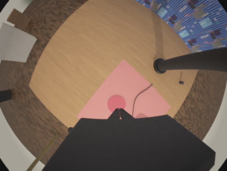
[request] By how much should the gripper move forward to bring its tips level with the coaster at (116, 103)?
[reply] 0.288 metres.
